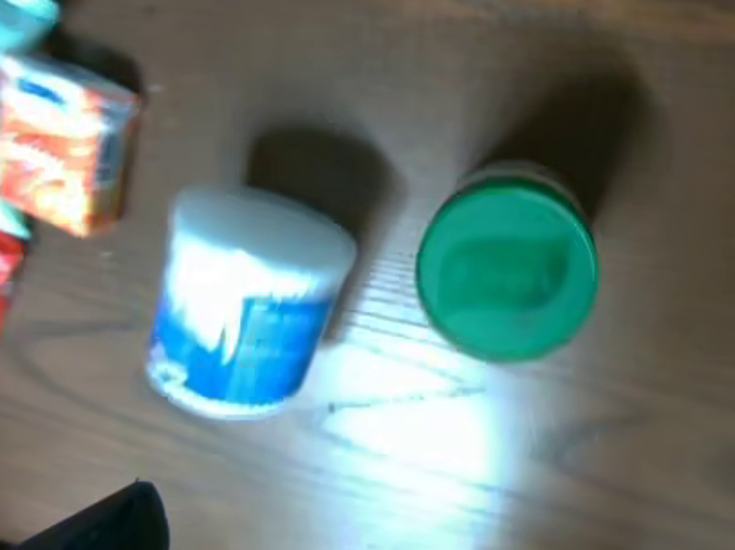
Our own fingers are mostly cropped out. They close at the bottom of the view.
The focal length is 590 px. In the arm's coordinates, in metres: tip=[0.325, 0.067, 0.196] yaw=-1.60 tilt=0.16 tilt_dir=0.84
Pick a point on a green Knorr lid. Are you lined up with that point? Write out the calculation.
Green Knorr lid: at (506, 256)
Spot straight below the gripper: (495, 302)
Gap right in the image ≈ 0.004 m
Gap up in the image ≈ 0.017 m
Image right, in the arm's axes = (cos(yaw), sin(yaw)) = (cos(-1.60), sin(-1.60)) = (-0.029, -1.000)
Image up, in the arm's axes = (-sin(yaw), cos(yaw)) = (1.000, -0.029)
Move = gap right * image right + gap up * image up = 0.004 * (-0.029, -1.000) + 0.017 * (1.000, -0.029) = (0.017, -0.004) m
New position = tip + move = (0.325, 0.067) + (0.017, -0.004) = (0.342, 0.063) m
Distance to move = sqrt(0.017^2 + (-0.004)^2) = 0.017 m
Lined up (within 0.02 m)? 0.017 < 0.02, so yes
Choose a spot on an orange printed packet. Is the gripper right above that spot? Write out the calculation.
Orange printed packet: at (65, 110)
Spot straight below the gripper: (495, 302)
Gap right in the image ≈ -0.202 m
Gap up in the image ≈ 0.065 m
Image right, in the arm's axes = (cos(yaw), sin(yaw)) = (cos(-1.60), sin(-1.60)) = (-0.029, -1.000)
Image up, in the arm's axes = (-sin(yaw), cos(yaw)) = (1.000, -0.029)
Move = gap right * image right + gap up * image up = -0.202 * (-0.029, -1.000) + 0.065 * (1.000, -0.029) = (0.071, 0.200) m
New position = tip + move = (0.325, 0.067) + (0.071, 0.200) = (0.396, 0.267) m
Distance to move = sqrt(0.071^2 + 0.200^2) = 0.212 m
Lined up (within 0.02 m)? 0.212 >= 0.02, so no
